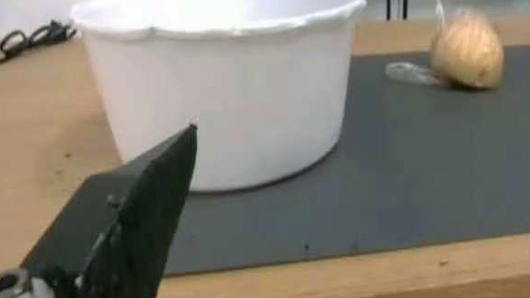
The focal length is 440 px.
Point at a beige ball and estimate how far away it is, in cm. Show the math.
Position in the image: (466, 46)
Edge pixels: (433, 41), (503, 56)
Size in the image = sqrt((503 - 433)^2 + (56 - 41)^2) = 72 px
True size ≈ 7.5 cm
Depth = focal length * true size / size in the image = 440 * 7.5 / 72 = 45.8 cm
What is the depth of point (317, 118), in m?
0.322
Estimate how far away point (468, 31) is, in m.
0.480
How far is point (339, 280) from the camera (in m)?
0.236
